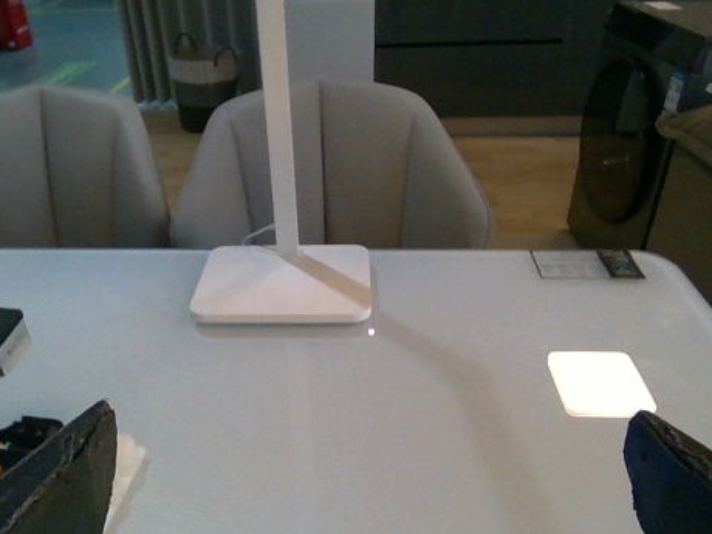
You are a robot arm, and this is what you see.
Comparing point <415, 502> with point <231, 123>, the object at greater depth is point <231, 123>.
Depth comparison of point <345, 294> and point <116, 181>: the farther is point <116, 181>.
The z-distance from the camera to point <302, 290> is 77.1 cm.
